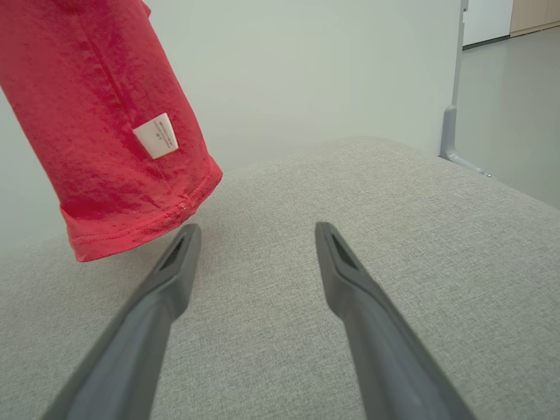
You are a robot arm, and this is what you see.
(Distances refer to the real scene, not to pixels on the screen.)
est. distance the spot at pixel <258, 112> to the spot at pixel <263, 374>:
68.9 cm
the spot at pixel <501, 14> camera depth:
237.9 cm
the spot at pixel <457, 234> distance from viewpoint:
28.9 cm
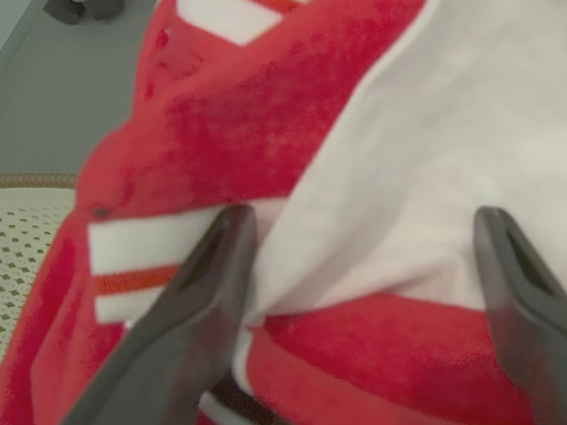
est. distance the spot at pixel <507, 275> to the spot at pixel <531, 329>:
1.1 cm
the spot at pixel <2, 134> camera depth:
72.4 cm
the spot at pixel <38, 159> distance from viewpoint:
71.1 cm
